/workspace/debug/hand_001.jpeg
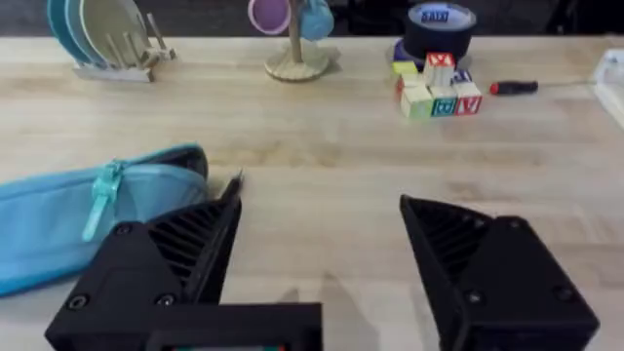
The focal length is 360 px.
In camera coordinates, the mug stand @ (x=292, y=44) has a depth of 53cm.
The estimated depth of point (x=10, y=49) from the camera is 62cm.
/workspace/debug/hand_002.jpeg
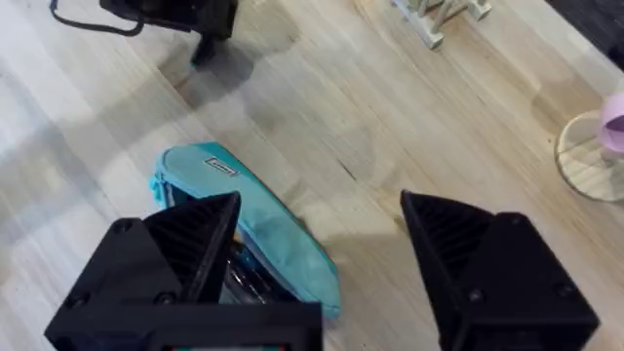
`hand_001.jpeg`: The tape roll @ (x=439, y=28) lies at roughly 47cm from the camera.
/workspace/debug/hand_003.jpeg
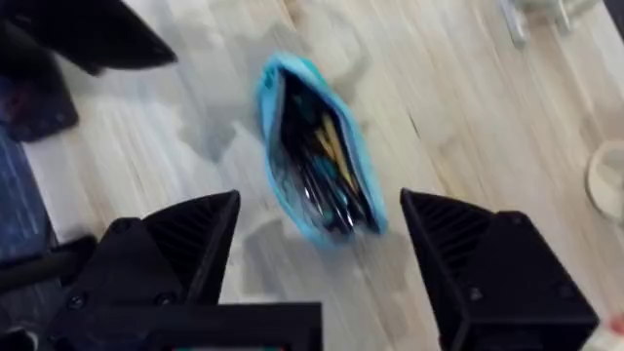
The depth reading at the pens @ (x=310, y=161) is 40cm.
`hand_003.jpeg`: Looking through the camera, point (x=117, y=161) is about 43cm away.
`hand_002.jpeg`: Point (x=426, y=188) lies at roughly 40cm from the camera.
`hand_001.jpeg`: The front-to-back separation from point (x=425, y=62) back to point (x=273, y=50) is 13cm.
